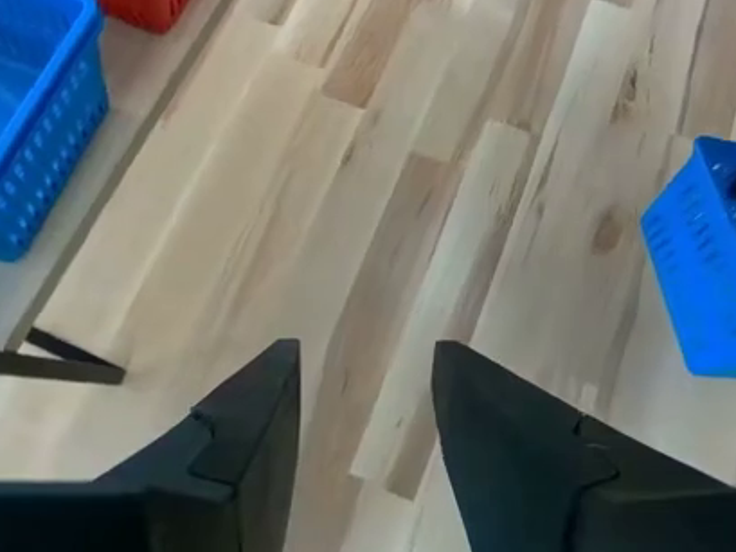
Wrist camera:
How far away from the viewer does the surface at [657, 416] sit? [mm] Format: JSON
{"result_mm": 404}
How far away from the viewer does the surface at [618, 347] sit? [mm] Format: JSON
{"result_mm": 415}
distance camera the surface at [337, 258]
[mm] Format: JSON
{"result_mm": 418}
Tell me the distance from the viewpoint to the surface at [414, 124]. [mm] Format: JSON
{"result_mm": 452}
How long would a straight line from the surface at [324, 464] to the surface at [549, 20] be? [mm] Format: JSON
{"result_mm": 394}
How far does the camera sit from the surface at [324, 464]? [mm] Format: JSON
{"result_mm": 379}
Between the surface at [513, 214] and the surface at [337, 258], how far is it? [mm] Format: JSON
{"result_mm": 134}
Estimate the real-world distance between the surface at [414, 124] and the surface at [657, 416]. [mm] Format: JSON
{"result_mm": 267}
